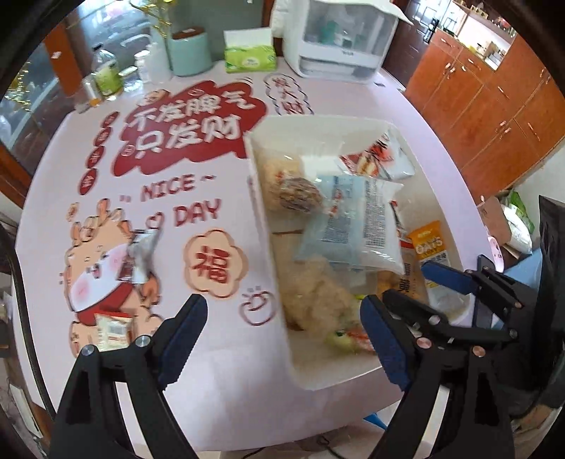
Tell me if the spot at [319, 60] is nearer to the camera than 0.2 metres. no
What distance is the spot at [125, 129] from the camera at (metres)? around 0.342 metres
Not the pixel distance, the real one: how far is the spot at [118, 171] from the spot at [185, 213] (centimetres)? around 18.6 centimetres
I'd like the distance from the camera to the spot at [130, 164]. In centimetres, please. around 31.0 centimetres
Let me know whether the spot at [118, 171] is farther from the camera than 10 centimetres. yes
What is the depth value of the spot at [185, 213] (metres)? around 0.289 metres
